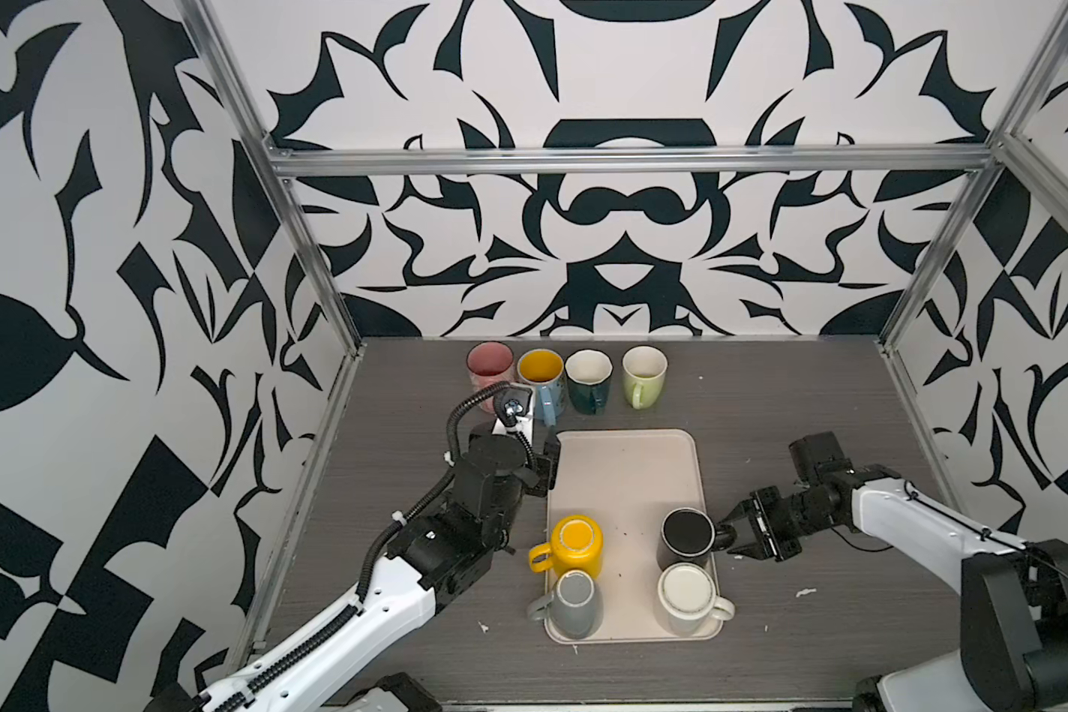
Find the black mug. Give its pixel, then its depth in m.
(690, 533), 0.848 m
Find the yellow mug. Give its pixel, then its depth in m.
(576, 543), 0.837 m
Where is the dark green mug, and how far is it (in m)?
(589, 390), 1.028 m
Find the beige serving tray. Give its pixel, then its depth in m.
(625, 482), 1.013 m
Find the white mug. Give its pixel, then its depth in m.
(690, 597), 0.801 m
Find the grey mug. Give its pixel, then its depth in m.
(571, 606), 0.772 m
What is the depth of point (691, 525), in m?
0.855
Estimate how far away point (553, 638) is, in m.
0.833
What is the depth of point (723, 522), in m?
0.859
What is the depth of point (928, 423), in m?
1.154
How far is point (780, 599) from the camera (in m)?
0.880
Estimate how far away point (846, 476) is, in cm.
67.7
